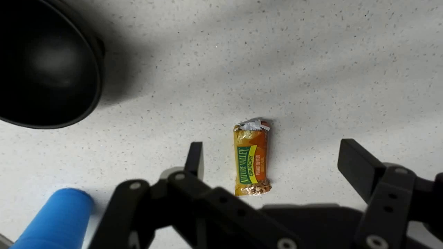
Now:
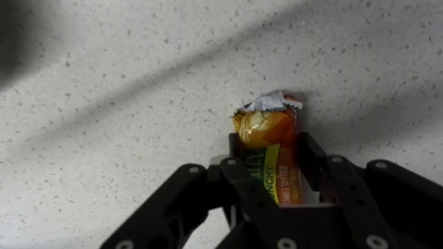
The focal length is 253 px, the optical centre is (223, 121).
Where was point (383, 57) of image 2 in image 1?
[313, 108]
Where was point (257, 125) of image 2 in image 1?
[247, 136]
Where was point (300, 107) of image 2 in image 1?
[268, 129]
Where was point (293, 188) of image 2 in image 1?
[262, 166]
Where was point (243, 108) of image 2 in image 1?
[240, 126]
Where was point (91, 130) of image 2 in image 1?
[156, 129]
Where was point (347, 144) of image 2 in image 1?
[291, 146]
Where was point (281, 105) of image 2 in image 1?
[259, 128]
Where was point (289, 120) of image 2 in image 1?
[262, 134]
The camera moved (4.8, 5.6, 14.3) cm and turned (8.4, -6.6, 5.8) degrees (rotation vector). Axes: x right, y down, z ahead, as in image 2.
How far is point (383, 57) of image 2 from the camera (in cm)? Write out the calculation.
Match in image 1: (313, 108)
Lens distortion: small
Without the rotation = (313, 108) rotated by (-8.4, 6.6, -5.8) degrees = (347, 134)
Parallax in y = 134 - 57 = 77 px
Pixels from centre = 134 - 121 = 13 px
Depth = (focal length * move down - pixels from centre * move ahead) / parallax = (253 * 5.6 - 13 * 14.3) / 77 = (1416.8 - 185.9) / 77 = 1230.9 / 77 = 16.0 cm
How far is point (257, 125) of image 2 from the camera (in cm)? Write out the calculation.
Match in image 1: (247, 136)
Lens distortion: small
Without the rotation = (247, 136) rotated by (-8.4, 6.6, -5.8) degrees = (281, 170)
Parallax in y = 170 - 125 = 45 px
Pixels from centre = 170 - 121 = 49 px
Depth = (focal length * move down - pixels from centre * move ahead) / parallax = (253 * 5.6 - 49 * 14.3) / 45 = (1416.8 - 700.7) / 45 = 716.1 / 45 = 15.9 cm
